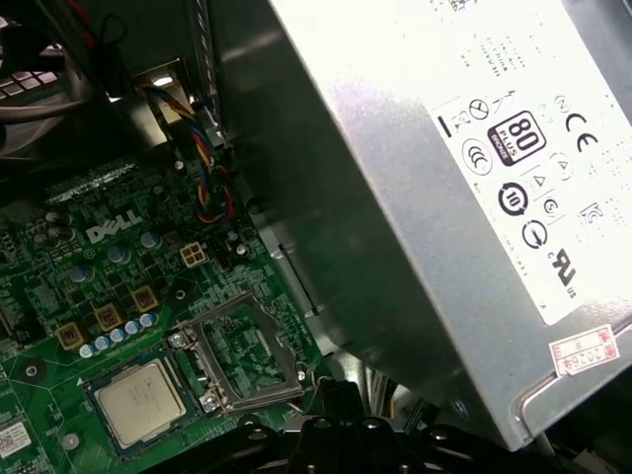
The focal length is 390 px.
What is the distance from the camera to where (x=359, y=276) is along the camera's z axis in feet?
0.351

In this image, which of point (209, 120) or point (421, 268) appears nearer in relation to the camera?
point (421, 268)

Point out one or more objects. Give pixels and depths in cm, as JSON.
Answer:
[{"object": "cpu", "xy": [141, 401], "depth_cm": 18.4}, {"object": "motherboard", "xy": [59, 280], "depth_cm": 19.0}]

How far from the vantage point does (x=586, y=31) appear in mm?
86

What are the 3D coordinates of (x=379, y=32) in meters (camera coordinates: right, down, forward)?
(0.013, -0.042, 0.077)

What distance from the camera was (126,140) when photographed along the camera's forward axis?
0.471ft

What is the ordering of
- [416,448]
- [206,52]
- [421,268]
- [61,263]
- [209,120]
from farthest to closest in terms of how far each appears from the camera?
[209,120], [61,263], [206,52], [416,448], [421,268]

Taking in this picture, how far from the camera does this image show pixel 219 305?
0.661 ft

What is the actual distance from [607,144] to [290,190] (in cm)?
8.8

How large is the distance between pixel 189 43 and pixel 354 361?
175 millimetres

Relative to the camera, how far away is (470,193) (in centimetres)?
7.6

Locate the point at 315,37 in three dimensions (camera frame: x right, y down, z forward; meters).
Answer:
(0.000, -0.039, 0.075)

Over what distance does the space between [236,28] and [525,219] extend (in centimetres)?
8.5

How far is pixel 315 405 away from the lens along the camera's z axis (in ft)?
0.667

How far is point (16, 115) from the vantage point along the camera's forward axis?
0.384 feet

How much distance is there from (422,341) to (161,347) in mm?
147

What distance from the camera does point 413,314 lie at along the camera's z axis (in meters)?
0.084

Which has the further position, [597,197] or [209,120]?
[209,120]
